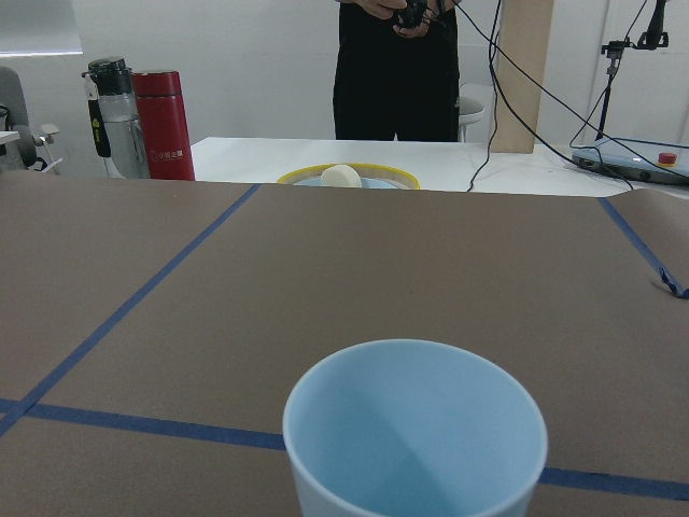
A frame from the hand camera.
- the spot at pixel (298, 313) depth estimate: 0.366m
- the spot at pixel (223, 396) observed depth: 0.290m
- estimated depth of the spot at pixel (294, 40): 2.318m
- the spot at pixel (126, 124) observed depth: 0.767m
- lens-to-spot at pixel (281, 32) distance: 2.313m
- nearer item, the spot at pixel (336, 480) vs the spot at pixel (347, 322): the spot at pixel (336, 480)
